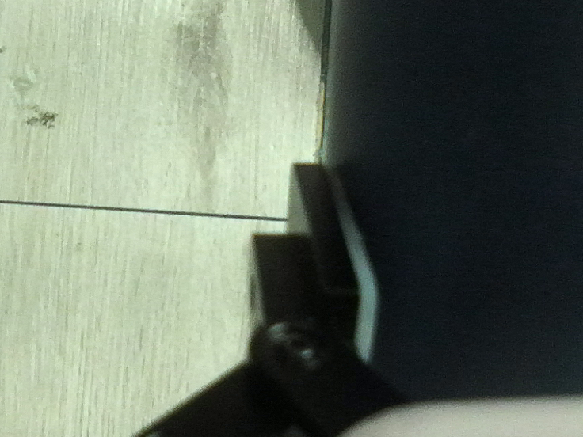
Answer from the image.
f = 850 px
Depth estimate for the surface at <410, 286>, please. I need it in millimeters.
135 mm.
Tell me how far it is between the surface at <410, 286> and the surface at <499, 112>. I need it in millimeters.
35 mm.
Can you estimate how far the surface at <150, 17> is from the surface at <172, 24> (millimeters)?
10 mm.
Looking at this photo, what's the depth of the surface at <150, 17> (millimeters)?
398 mm.
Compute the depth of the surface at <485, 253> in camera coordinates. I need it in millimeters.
124 mm.
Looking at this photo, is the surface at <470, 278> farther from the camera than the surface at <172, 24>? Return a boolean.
False
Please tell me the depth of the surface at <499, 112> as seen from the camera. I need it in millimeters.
111 mm.
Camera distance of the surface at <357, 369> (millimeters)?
106 mm.
